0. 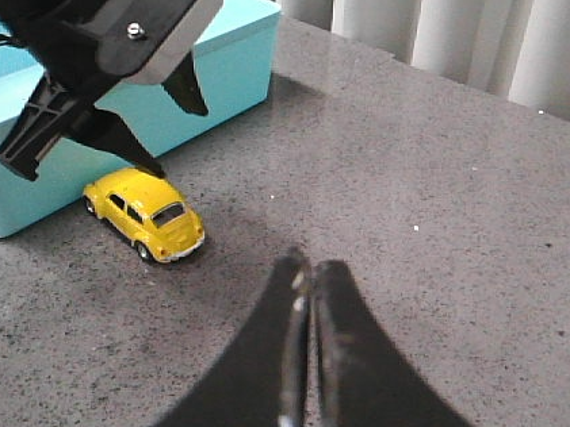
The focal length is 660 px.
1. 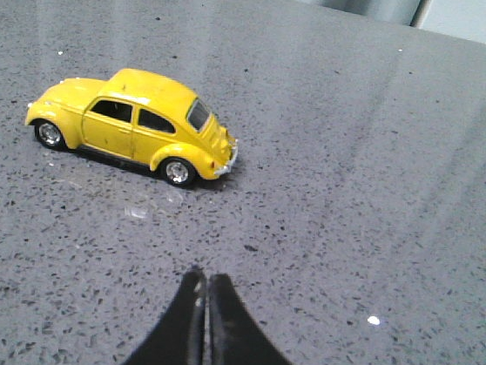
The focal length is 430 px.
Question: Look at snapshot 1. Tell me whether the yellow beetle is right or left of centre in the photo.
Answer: left

